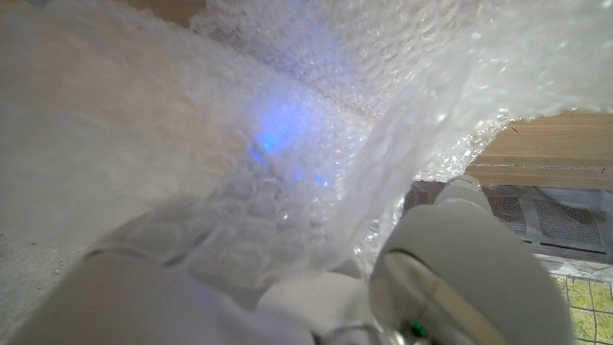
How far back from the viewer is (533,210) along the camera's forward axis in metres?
0.602

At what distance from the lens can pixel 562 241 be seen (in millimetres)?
576

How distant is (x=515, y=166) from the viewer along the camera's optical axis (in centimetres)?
41.1

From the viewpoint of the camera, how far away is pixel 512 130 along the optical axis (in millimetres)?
252

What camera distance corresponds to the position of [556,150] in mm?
312

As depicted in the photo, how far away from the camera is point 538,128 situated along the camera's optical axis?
24.0 cm

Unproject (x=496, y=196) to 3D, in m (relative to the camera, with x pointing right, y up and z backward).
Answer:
(0.551, -0.046, -0.630)

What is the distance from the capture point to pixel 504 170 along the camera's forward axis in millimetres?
452

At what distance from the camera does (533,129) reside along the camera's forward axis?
0.800 ft

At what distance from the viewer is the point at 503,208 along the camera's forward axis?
2.005 feet
